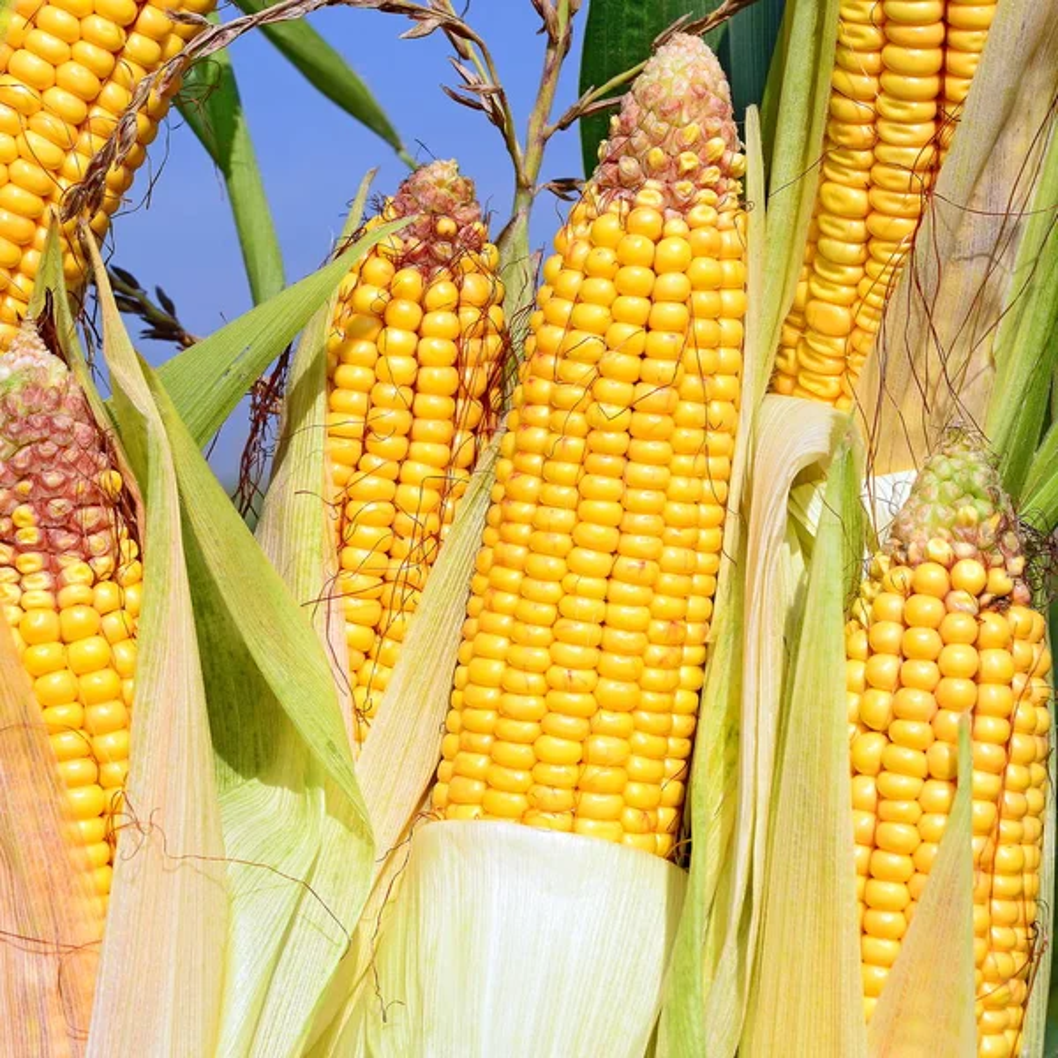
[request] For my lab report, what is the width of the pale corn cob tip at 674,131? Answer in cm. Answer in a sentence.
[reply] The width across the pale corn cob tip at 674,131 works out to 2.7 cm.
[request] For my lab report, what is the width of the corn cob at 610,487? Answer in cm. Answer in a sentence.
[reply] The width across the corn cob at 610,487 works out to 4.9 cm.
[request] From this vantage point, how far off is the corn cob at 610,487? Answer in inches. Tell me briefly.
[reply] The depth of the corn cob at 610,487 is 17.2 in.
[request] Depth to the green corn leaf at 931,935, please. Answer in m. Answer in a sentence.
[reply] From the lens, the green corn leaf at 931,935 is about 0.404 m away.
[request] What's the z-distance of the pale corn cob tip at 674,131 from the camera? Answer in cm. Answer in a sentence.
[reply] The pale corn cob tip at 674,131 has a depth from the camera of 43.6 cm.
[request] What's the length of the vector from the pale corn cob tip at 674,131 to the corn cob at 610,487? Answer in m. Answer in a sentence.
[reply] A string stretched from the pale corn cob tip at 674,131 to the corn cob at 610,487 would measure 0.076 m.
